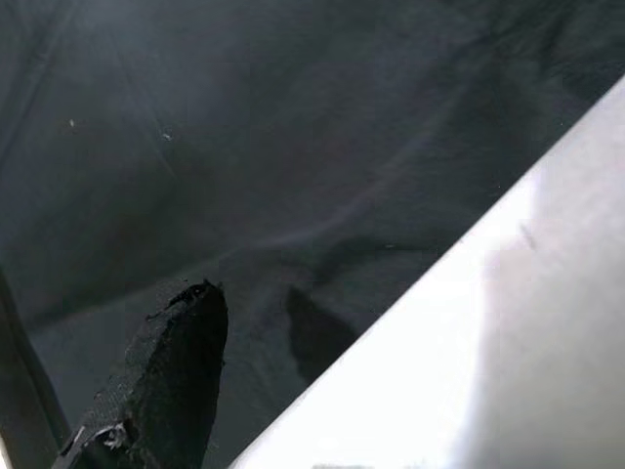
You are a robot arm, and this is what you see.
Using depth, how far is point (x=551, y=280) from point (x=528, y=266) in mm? 5
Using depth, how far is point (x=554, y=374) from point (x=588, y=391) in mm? 6
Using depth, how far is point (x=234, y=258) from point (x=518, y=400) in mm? 109
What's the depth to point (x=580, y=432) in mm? 77
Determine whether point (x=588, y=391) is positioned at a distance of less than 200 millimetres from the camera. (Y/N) Y
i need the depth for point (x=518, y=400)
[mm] 82
